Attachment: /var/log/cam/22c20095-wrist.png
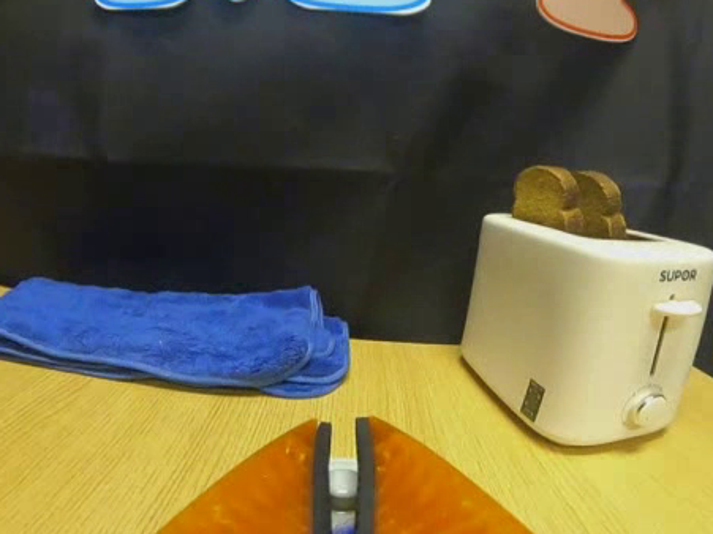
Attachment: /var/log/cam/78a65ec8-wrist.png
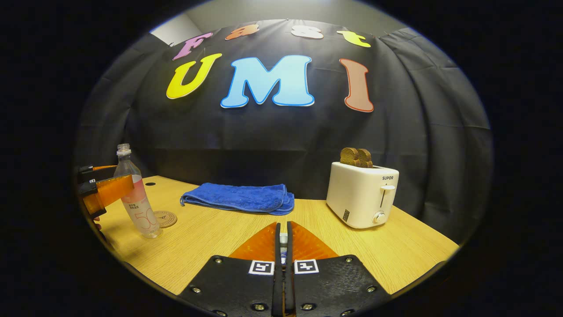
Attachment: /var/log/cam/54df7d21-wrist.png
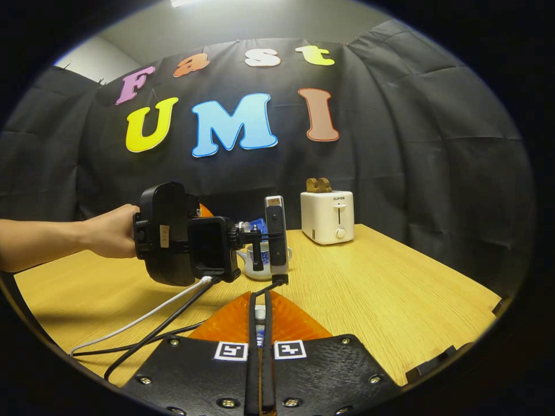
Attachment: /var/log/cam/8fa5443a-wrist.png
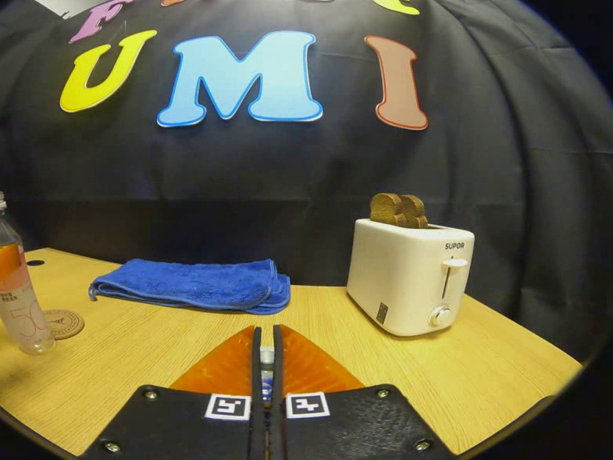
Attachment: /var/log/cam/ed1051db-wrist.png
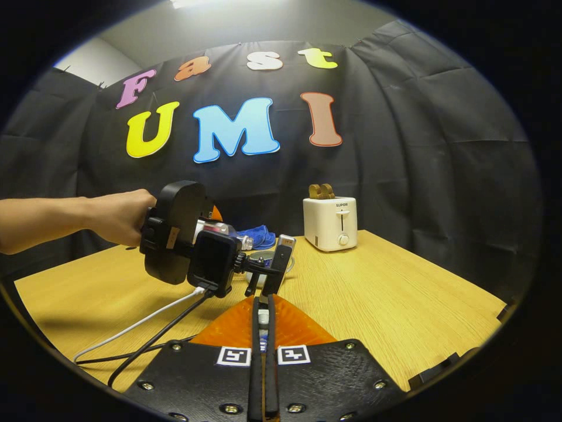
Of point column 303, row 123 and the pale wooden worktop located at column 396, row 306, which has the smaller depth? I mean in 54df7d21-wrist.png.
the pale wooden worktop located at column 396, row 306
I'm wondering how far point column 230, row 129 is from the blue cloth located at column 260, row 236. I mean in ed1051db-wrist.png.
479 millimeters
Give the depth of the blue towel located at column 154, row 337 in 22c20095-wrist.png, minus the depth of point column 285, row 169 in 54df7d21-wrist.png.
-299 millimeters
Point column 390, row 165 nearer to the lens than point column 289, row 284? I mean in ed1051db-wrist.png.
no
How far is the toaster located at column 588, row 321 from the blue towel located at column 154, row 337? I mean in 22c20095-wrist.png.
322 millimeters
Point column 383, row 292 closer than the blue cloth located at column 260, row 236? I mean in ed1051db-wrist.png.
yes
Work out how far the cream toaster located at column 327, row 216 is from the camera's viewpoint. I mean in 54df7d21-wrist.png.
476 millimeters
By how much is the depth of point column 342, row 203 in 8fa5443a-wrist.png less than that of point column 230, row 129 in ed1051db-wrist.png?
172 millimeters
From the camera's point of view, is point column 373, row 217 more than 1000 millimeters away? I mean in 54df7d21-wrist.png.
no
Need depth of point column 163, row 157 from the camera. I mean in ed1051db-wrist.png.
635 millimeters
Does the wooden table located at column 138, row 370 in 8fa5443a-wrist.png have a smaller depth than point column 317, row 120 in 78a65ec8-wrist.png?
yes
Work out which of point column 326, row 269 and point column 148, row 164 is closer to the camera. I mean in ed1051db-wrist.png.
point column 326, row 269
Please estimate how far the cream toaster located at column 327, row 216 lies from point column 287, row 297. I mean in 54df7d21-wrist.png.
280 millimeters
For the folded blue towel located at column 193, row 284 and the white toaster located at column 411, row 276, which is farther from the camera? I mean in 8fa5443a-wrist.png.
the folded blue towel
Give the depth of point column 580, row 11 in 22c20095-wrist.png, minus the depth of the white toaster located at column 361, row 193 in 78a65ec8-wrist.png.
197 millimeters
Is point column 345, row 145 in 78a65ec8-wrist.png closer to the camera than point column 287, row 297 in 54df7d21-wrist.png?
no
